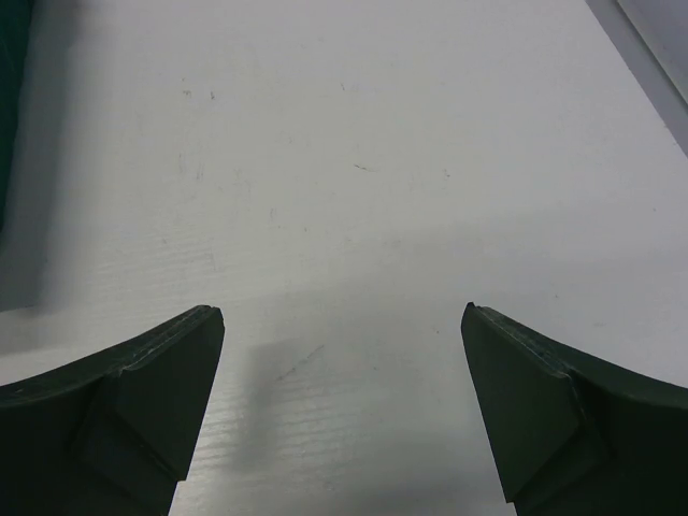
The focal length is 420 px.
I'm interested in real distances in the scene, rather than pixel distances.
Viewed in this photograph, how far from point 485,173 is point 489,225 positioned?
3.2cm

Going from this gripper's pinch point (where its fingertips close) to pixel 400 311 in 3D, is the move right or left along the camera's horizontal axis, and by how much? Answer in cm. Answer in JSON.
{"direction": "right", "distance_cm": 2.9}

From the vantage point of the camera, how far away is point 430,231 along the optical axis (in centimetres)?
20.9

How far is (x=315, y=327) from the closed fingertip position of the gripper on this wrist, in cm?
4.3

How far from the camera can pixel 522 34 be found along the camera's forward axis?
27.3 centimetres

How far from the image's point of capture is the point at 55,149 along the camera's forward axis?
0.774 feet

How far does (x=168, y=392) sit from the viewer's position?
10.3cm

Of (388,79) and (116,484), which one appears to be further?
(388,79)

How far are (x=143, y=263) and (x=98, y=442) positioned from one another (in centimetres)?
14.4

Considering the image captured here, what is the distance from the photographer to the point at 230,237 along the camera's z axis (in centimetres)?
21.0

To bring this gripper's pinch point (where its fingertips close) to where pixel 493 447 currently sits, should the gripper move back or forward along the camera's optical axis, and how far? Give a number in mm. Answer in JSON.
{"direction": "back", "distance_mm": 32}

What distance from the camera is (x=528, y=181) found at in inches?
8.74

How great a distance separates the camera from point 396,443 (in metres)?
0.168

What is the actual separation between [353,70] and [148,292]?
175 mm

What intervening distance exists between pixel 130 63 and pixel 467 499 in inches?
11.82

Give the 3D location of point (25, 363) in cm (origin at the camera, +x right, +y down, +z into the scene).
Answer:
(-13.9, 4.7, 18.4)

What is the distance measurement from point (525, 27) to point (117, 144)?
266mm

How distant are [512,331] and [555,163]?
0.153m

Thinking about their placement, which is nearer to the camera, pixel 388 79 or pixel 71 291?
pixel 71 291

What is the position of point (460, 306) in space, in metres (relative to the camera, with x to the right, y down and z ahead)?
(0.054, 0.023, 0.192)

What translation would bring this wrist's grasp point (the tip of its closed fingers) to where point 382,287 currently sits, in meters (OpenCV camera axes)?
(0.022, -0.004, 0.048)

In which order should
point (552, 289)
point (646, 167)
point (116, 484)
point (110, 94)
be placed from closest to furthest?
point (116, 484) → point (552, 289) → point (646, 167) → point (110, 94)

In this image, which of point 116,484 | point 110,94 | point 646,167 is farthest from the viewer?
point 110,94

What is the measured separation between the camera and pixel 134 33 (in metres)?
0.279

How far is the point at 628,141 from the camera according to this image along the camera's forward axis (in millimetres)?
233

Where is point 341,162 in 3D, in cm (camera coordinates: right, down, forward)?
(0.0, -5.1, 22.9)
